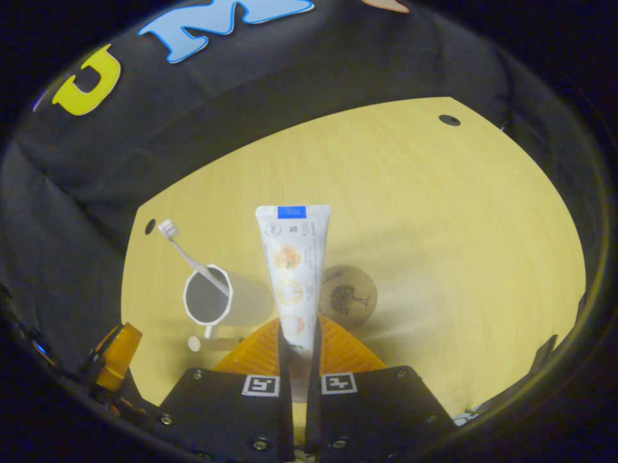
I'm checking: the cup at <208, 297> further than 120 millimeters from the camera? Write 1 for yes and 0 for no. 1
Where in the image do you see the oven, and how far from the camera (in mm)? Not visible.
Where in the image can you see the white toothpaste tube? <292, 270>
